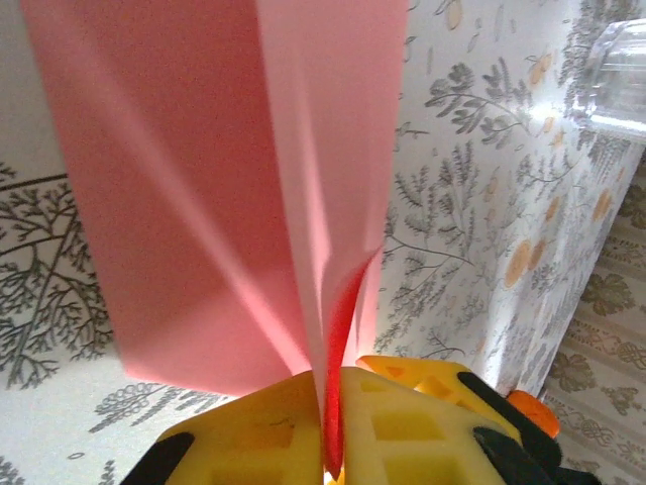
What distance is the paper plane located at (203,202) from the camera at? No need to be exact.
9cm
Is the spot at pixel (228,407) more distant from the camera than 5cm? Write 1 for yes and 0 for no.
1
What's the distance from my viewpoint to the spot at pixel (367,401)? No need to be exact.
7cm
